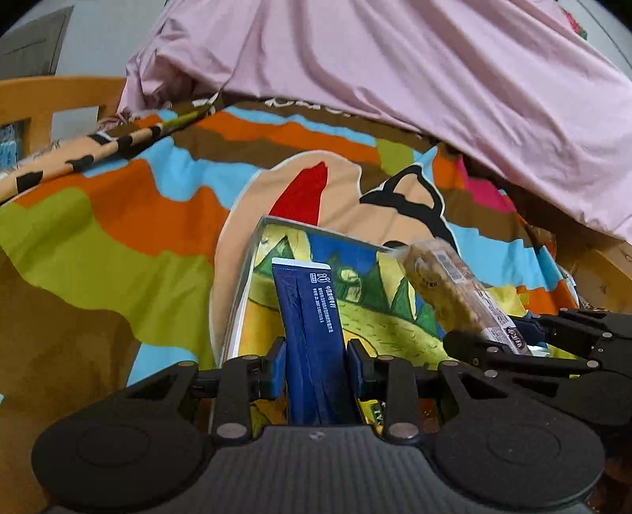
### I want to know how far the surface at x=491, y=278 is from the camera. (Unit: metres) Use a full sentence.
Relative to the camera, the surface at x=491, y=278 sits at a depth of 0.371 metres.

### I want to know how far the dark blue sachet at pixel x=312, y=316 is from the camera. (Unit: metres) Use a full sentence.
Relative to the camera, the dark blue sachet at pixel x=312, y=316 sits at a depth of 0.165 metres.

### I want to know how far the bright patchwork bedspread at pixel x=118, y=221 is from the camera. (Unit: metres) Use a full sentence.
Relative to the camera, the bright patchwork bedspread at pixel x=118, y=221 sits at a depth of 0.193 metres.

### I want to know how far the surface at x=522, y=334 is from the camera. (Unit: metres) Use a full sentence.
Relative to the camera, the surface at x=522, y=334 sits at a depth of 0.166 metres.

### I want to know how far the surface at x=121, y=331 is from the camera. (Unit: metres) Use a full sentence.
Relative to the camera, the surface at x=121, y=331 sits at a depth of 0.135 metres.

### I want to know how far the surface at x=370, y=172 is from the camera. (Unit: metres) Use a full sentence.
Relative to the camera, the surface at x=370, y=172 sits at a depth of 0.358 metres.

